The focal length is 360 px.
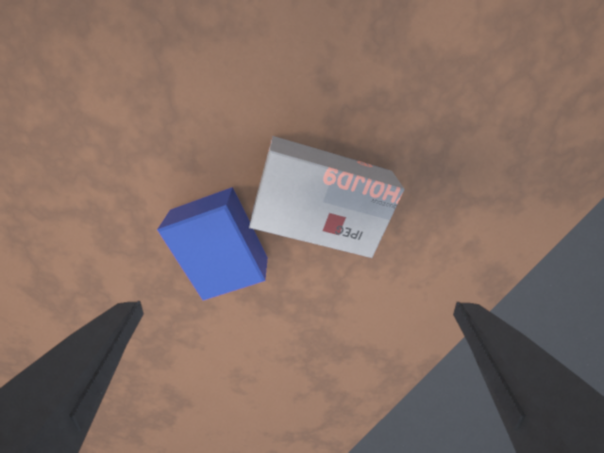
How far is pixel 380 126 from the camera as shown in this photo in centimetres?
21.0

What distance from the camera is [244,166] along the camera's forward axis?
0.219 metres

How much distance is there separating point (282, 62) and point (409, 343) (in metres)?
0.229

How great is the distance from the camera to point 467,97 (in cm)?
20.3

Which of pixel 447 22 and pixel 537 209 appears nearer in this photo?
pixel 447 22

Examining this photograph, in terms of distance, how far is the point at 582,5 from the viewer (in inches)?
7.21

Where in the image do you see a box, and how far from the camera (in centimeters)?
[325, 198], 19.8 centimeters

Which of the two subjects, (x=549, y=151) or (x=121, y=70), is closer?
(x=121, y=70)

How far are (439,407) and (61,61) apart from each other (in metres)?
1.534

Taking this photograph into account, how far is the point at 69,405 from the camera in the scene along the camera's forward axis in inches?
3.27

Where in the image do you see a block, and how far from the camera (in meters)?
(215, 244), 0.211 meters

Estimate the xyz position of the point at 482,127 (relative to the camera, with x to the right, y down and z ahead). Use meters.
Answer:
(0.105, -0.057, 0.212)

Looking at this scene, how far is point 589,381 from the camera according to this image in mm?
1312

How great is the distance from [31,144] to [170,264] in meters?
0.106

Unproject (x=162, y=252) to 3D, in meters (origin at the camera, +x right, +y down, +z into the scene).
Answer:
(-0.094, 0.018, 0.247)

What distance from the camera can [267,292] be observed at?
0.871 feet

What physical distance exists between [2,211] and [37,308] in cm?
7.9

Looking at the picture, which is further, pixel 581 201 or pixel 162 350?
pixel 162 350

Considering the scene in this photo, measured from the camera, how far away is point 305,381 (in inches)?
12.34
